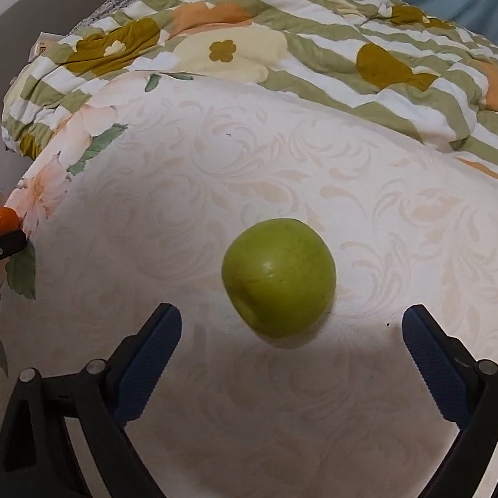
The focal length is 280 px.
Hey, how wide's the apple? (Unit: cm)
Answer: 4.9 cm
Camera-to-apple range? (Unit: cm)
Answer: 10.3 cm
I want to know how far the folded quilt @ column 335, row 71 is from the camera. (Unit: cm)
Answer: 50.5 cm
